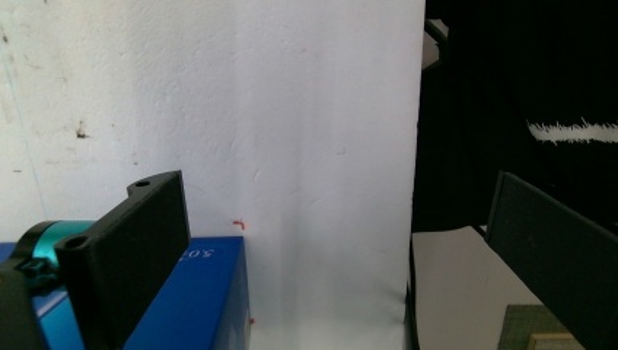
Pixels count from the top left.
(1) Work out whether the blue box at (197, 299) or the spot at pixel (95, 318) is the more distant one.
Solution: The blue box at (197, 299)
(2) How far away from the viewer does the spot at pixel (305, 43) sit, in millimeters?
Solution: 232 millimeters
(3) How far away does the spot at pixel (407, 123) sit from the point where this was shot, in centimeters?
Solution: 25 centimeters
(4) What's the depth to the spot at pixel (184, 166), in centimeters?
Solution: 25 centimeters
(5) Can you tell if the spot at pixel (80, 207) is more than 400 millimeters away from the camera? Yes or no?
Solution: No
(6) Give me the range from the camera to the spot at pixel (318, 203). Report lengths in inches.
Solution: 10 inches
